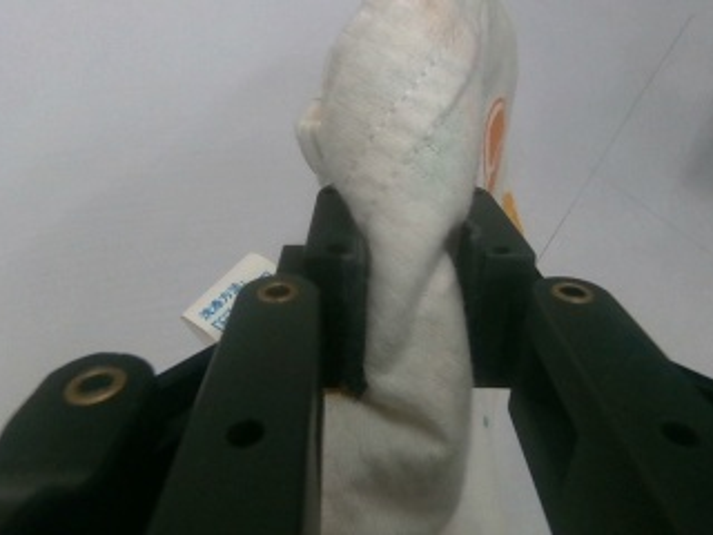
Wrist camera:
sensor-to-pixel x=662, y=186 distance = 25.3 cm.
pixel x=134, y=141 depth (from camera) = 20.7 cm.
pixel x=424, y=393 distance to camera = 8.6 cm.
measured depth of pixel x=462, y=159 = 9.3 cm.
